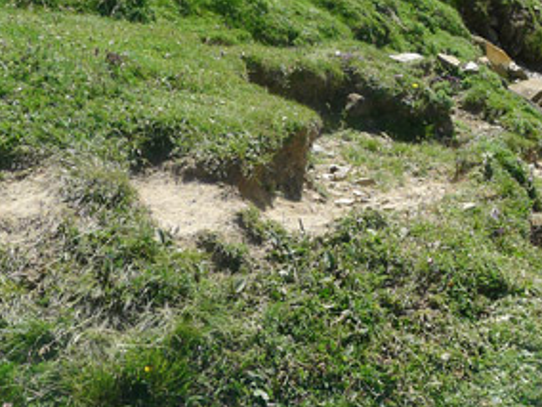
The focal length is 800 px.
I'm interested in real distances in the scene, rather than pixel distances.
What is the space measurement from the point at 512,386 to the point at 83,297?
4558mm

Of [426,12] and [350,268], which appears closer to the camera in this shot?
[350,268]

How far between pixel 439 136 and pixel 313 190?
4.29 m

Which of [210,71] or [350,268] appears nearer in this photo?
[350,268]

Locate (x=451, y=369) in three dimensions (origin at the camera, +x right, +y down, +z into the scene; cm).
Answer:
(196, 180, 867)

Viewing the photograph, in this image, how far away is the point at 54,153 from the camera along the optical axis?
31.4ft

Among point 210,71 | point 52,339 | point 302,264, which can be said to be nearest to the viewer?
point 52,339

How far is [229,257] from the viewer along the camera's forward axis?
8.99 meters

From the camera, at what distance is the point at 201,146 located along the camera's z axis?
10455 mm

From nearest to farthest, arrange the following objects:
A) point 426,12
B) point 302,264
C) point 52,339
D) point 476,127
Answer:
point 52,339 → point 302,264 → point 476,127 → point 426,12

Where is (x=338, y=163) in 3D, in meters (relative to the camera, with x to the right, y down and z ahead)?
(1.09, -0.64, 12.73)

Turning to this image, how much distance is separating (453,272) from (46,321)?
4807mm

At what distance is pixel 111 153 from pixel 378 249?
3.42 m

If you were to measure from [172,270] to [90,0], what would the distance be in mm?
8172

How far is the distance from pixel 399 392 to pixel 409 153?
6.12m

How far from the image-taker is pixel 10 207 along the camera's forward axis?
28.8ft

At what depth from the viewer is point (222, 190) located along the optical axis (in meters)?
10.1

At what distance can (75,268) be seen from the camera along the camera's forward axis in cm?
815

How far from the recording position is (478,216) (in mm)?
11260

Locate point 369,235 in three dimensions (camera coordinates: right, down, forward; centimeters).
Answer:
(123, 40, 998)

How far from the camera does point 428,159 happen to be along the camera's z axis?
13.4 m

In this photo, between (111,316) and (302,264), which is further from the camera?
(302,264)

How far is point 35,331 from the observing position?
24.3ft
